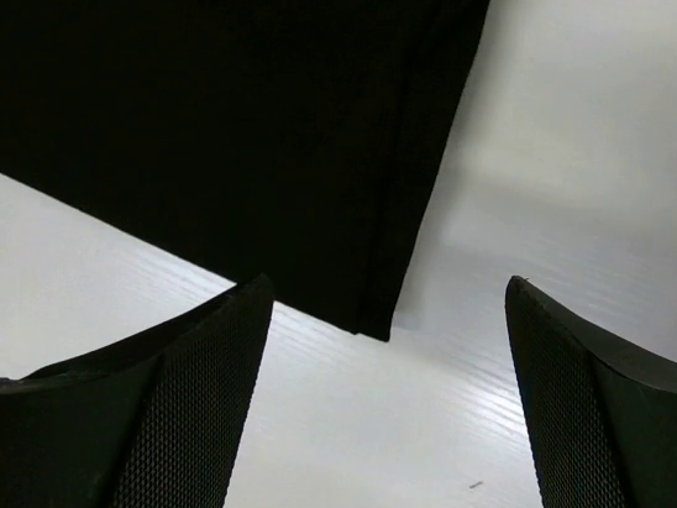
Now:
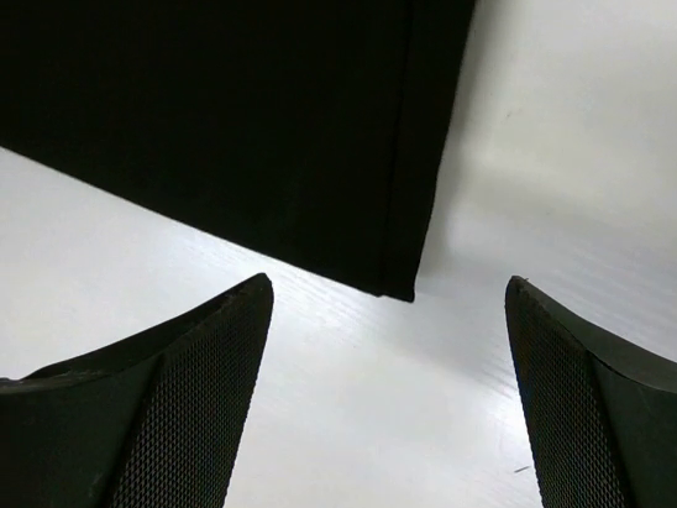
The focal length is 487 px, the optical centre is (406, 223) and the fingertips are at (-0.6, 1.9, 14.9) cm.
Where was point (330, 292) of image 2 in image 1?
[306, 328]
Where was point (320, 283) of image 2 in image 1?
[297, 317]
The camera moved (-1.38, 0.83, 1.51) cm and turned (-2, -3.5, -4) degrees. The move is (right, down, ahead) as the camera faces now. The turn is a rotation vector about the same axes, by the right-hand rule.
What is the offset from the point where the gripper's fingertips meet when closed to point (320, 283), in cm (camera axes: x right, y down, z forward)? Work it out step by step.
Match in image 1: (297, 317)
Lens distortion: small
Corrected for the turn = (297, 317) rotated by (2, 3.5, 4) degrees = (323, 292)
Disparity in y = 292 - 283 = 9 px, too small to triangulate
Estimated depth ≈ 22.7 cm
Right of the camera = (x - centre x) * depth / focal length = (320 - 406) * 22.7 / 487 = -4.0 cm
Down from the camera = (y - centre y) * depth / focal length = (283 - 223) * 22.7 / 487 = 2.8 cm
Offset = (right, down, depth) - fingertips = (-4.0, 2.8, 22.7) - (-0.6, 1.9, 14.9) = (-3.4, 0.9, 7.8) cm
Between the fingers? no
